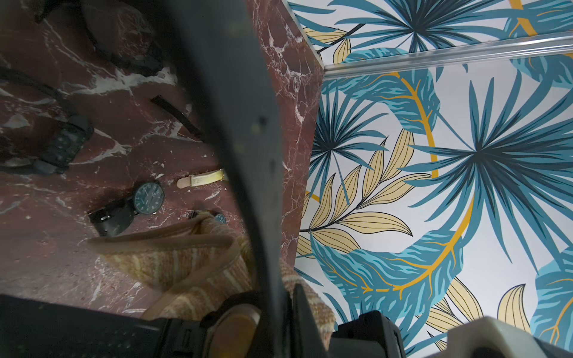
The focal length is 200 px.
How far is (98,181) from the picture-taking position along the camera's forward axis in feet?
0.732

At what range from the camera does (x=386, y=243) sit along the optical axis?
629 millimetres

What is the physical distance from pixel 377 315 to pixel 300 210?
0.540 metres

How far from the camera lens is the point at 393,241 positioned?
621mm

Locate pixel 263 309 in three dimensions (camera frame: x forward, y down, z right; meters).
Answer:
(0.067, 0.041, -0.007)

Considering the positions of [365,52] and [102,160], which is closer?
[102,160]

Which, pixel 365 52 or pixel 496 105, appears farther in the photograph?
pixel 365 52

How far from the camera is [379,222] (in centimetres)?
64.4

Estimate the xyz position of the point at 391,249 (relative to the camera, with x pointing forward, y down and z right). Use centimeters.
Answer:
(62.1, 20.5, 32.8)

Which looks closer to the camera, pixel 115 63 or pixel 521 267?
pixel 115 63

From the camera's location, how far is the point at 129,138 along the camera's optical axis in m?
0.243

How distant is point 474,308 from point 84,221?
81.4 centimetres

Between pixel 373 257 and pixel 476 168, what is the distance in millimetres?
365

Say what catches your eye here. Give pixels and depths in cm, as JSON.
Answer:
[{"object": "dial", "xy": [149, 198], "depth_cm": 26.0}]

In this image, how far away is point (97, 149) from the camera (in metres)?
0.219

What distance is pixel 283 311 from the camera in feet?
0.229

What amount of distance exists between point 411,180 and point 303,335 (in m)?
0.666

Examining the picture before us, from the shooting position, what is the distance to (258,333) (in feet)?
0.220
